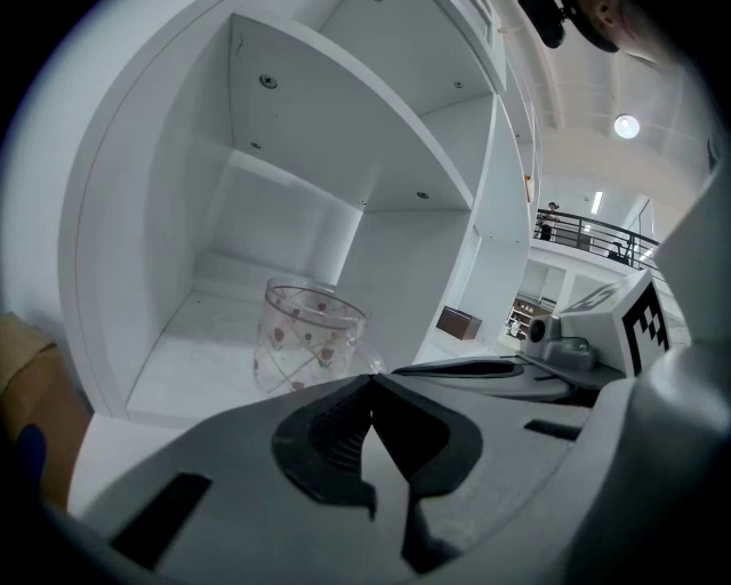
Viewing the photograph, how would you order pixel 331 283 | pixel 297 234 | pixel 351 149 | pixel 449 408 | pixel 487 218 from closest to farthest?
pixel 449 408 → pixel 351 149 → pixel 297 234 → pixel 331 283 → pixel 487 218

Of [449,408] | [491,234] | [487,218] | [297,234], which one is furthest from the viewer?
[491,234]

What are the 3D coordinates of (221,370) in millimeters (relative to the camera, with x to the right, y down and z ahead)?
(-129, 70, 119)

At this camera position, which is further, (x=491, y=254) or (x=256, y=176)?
(x=491, y=254)

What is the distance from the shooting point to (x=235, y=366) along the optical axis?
0.436 feet

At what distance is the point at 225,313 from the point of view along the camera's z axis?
20.3 centimetres

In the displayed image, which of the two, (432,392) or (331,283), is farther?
(331,283)

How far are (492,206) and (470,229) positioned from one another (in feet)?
1.641

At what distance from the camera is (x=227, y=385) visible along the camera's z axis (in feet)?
0.361

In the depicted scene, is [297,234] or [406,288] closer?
[406,288]

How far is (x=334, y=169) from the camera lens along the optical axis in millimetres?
196

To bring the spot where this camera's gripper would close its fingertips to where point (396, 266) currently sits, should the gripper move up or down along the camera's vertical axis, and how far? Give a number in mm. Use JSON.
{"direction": "up", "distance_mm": 89}

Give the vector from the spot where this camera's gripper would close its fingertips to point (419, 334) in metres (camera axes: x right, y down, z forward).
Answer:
(0.056, -0.002, 0.088)

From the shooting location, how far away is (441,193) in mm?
167

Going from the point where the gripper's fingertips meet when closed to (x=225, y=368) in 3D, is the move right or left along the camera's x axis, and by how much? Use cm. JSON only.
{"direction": "left", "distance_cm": 13.6}

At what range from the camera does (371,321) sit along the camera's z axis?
10.32 inches

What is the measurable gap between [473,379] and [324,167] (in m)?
0.267

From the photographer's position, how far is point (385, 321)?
24.2 cm

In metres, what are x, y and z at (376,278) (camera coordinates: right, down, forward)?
(0.016, -0.021, 0.272)

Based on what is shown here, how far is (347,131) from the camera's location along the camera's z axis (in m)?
0.117

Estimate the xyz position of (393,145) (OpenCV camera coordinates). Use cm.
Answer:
(2.3, -12.4, 12.1)

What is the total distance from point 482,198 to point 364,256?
0.499 meters

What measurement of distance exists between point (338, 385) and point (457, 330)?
0.671 meters

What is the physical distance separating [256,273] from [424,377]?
0.964ft

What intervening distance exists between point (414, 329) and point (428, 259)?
89 mm

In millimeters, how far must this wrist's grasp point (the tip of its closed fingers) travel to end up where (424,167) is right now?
177

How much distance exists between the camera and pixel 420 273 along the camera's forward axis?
212mm
